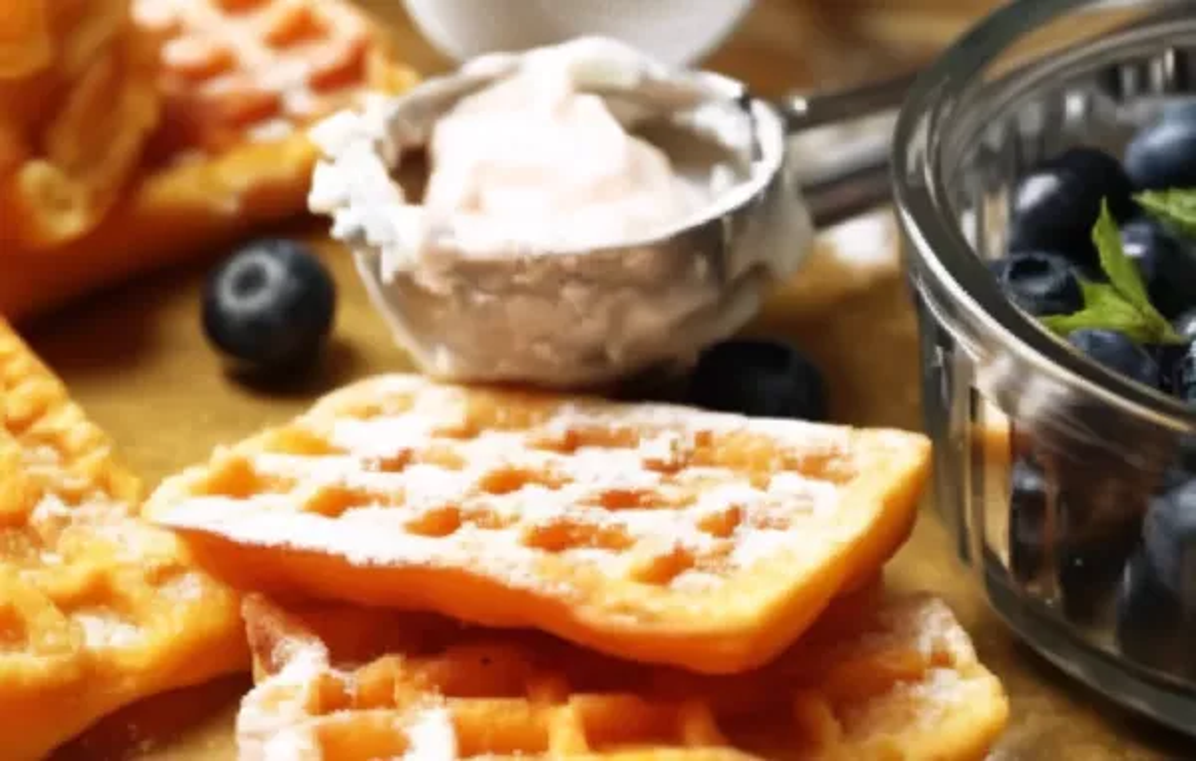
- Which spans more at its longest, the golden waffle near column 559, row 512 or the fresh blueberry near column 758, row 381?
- the golden waffle
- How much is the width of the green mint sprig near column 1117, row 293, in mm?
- 22mm
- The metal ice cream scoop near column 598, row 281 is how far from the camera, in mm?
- 327mm
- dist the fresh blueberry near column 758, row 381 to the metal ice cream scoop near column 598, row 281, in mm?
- 30mm
